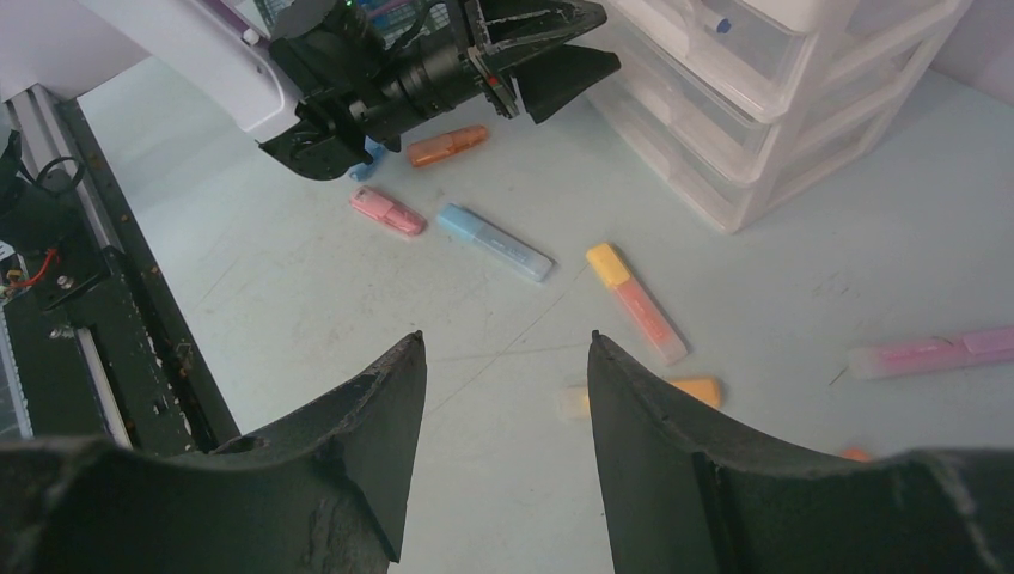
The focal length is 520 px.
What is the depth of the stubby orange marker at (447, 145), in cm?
53.3
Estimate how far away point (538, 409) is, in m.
0.398
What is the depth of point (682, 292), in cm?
42.5
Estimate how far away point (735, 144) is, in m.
0.388
